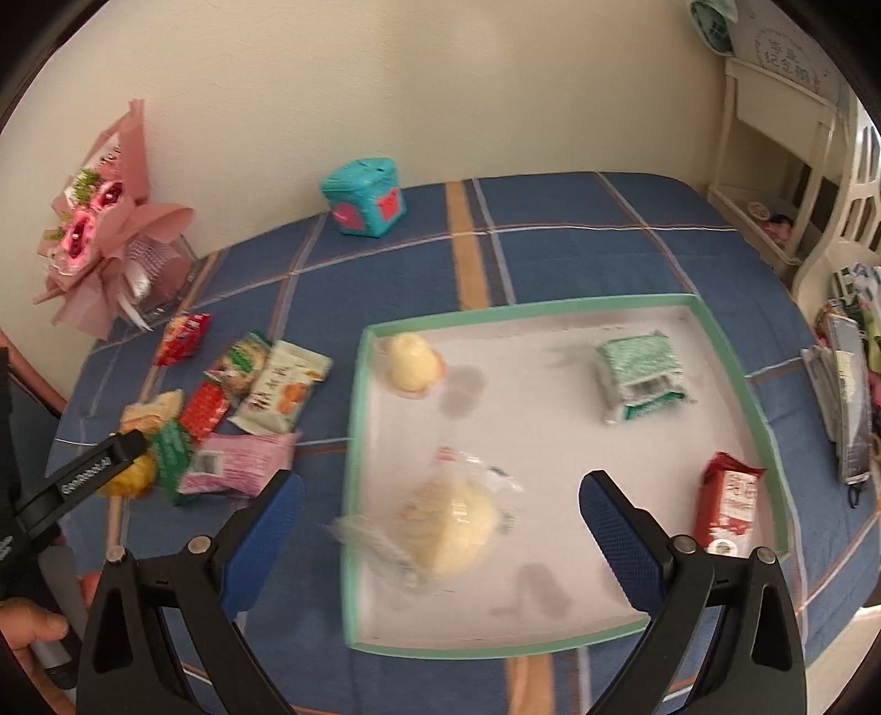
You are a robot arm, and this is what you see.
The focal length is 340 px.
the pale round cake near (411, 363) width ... 4.7 cm
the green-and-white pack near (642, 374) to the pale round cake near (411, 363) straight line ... 16.7 cm
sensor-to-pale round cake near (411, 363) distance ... 24.3 cm
